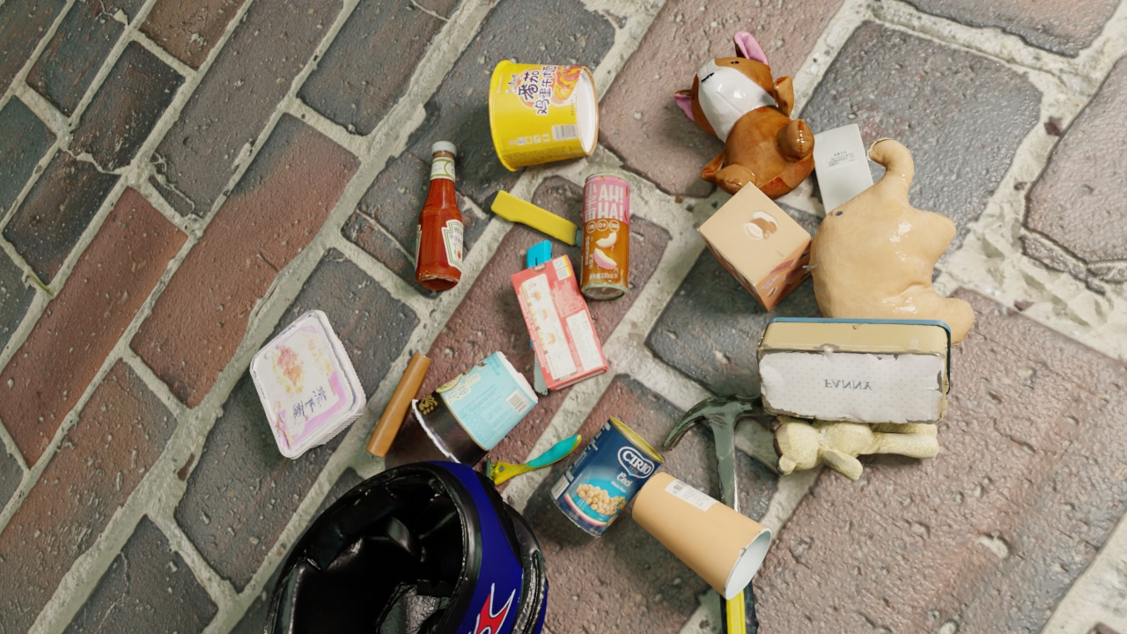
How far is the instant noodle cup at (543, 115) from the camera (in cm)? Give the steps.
Opposite edges: (509, 60), (509, 170)
Actual span ≈ 13.9 cm
Apparent span = 170 - 60 = 110 px
Focal length ≈ 810 px
Distance = focal length × actual span / apparent span = 810 × 13.9 / 110 = 102.4 cm
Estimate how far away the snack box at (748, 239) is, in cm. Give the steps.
Opposite edges: (723, 204), (800, 283)
Actual span ≈ 11.9 cm
Apparent span = √((800 - 723)² + (283 - 204)²) = 110 px
Distance = focal length × actual span / apparent span = 810 × 11.9 / 110 = 87.6 cm
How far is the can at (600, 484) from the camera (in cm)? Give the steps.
Opposite edges: (640, 436), (570, 521)
Actual span ≈ 12.0 cm
Apparent span = √((640 - 570)² + (521 - 436)²) = 110 px
Distance = focal length × actual span / apparent span = 810 × 12.0 / 110 = 88.4 cm
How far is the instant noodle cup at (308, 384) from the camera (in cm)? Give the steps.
Opposite edges: (280, 332), (330, 440)
Actual span ≈ 16.2 cm
Apparent span = √((330 - 280)² + (440 - 332)²) = 119 px
Distance = focal length × actual span / apparent span = 810 × 16.2 / 119 = 110.3 cm
